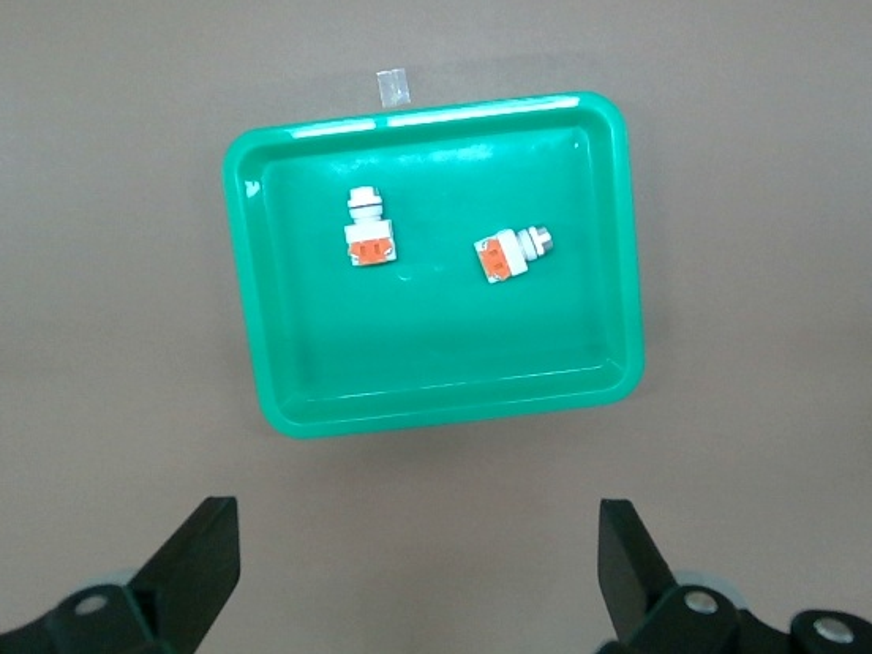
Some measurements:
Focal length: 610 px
The green tray measures 33 cm across.
